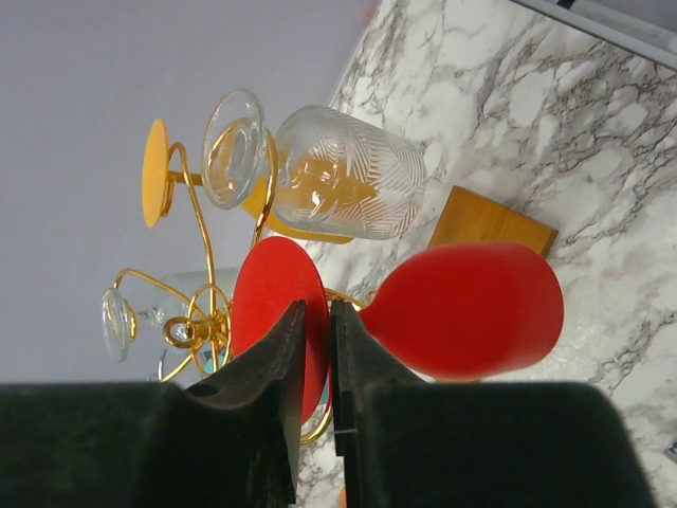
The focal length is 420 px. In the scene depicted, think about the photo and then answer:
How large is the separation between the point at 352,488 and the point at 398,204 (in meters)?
0.186

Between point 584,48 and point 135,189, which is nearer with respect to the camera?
point 584,48

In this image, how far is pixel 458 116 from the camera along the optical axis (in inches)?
19.09

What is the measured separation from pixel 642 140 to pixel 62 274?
73.6 centimetres

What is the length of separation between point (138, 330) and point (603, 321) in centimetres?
39.9

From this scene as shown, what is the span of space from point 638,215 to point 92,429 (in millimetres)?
433

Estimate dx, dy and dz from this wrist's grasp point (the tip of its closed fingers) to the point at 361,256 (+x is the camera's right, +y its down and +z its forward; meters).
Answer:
(0.034, -0.020, 0.453)

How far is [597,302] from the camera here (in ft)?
1.256

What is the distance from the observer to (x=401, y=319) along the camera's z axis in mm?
186

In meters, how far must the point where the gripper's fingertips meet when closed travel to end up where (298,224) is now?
0.085

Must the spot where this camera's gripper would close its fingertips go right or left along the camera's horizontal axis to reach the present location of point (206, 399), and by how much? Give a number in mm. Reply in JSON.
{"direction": "left", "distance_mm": 16}

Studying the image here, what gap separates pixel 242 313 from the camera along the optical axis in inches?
6.98

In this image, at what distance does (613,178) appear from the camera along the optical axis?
14.66 inches

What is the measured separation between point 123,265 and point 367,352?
0.669 meters

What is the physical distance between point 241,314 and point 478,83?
1.357ft

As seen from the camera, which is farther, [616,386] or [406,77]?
[406,77]

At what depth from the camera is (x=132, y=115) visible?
514 mm

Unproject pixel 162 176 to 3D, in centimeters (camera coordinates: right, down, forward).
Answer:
(-11.5, -5.2, 26.5)

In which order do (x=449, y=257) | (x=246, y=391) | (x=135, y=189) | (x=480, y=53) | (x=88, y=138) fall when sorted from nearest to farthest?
(x=246, y=391) < (x=449, y=257) < (x=480, y=53) < (x=88, y=138) < (x=135, y=189)

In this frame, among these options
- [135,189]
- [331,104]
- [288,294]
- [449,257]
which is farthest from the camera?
[331,104]

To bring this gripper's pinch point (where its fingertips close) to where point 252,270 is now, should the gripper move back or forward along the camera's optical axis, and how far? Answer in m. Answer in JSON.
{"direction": "forward", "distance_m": 0.024}

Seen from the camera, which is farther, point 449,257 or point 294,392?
point 449,257

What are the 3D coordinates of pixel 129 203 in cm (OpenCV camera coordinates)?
(-30.6, -7.7, 59.3)

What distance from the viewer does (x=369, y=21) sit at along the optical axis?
58.6cm

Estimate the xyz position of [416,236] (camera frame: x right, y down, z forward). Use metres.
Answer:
(0.095, -0.026, 0.530)

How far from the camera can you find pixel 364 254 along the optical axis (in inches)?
23.47

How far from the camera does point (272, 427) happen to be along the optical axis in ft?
0.231
